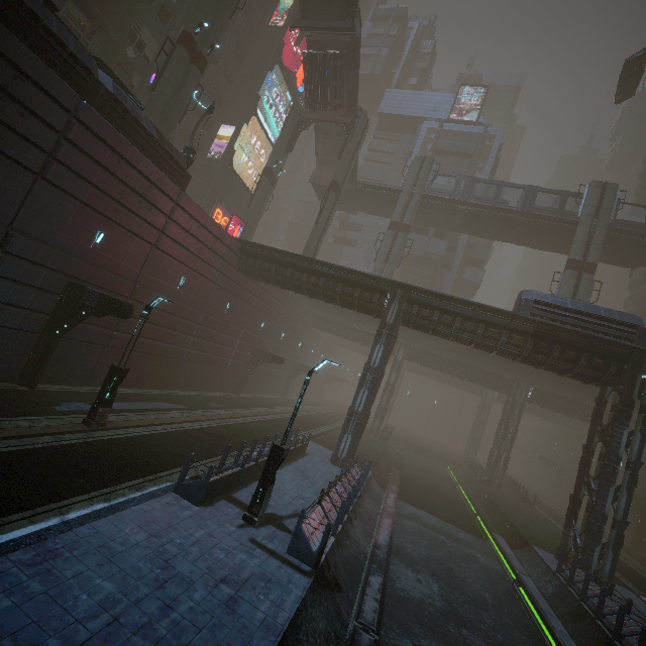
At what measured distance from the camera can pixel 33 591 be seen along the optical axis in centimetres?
555

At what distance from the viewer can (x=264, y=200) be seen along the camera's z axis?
33.5 m

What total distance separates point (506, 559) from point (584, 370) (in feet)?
36.7

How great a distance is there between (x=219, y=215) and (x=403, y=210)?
20.3 metres

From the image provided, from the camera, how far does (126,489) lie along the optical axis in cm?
947

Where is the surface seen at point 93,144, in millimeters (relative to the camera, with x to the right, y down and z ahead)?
(-9814, -7614, 13805)

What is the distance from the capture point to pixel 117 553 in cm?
703

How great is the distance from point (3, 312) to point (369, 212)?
37.3 meters

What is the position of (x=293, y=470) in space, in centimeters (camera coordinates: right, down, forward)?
(-151, 748, 1633)

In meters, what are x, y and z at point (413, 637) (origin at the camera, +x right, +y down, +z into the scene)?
(2.68, 9.32, 9.57)

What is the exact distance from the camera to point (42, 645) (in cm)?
483

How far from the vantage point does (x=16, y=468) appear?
8508 mm

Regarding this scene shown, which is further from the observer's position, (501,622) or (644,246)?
(644,246)

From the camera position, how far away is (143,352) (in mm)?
19750

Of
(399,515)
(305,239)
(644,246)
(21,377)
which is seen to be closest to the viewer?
(21,377)

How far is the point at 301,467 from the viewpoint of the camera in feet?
56.6

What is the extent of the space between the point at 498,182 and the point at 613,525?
31.0 meters

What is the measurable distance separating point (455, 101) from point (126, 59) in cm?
4881

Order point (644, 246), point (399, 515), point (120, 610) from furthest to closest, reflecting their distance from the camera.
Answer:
point (644, 246)
point (399, 515)
point (120, 610)

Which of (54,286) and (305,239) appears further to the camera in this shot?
(305,239)

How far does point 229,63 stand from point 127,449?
40531mm

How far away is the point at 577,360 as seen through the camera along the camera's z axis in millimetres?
17844

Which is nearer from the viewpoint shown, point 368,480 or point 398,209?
point 368,480
